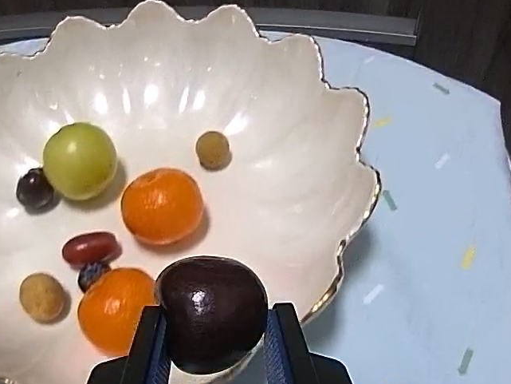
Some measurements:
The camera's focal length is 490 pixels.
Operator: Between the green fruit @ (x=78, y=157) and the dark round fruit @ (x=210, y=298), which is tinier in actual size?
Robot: dark round fruit
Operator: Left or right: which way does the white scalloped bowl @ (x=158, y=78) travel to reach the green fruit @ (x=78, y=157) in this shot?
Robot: left
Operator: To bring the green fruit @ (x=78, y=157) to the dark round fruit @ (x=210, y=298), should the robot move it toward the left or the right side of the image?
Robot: right
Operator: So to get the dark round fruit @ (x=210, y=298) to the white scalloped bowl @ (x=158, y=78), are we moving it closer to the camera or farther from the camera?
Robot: farther
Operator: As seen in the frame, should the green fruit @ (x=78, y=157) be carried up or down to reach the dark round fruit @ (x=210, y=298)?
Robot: down
